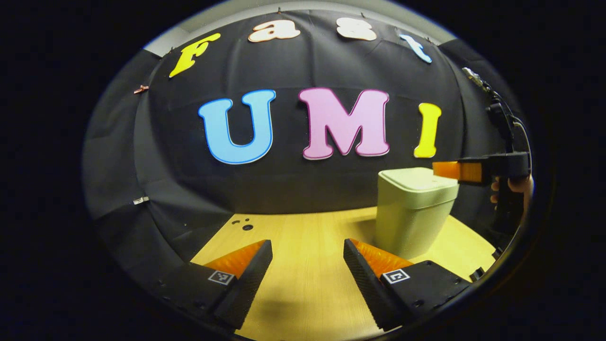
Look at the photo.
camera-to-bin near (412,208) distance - 24.6cm
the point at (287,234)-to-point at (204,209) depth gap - 9.4cm
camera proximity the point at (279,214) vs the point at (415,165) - The point at (415,165)
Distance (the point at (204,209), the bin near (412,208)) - 88.7cm
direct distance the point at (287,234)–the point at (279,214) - 17.3cm
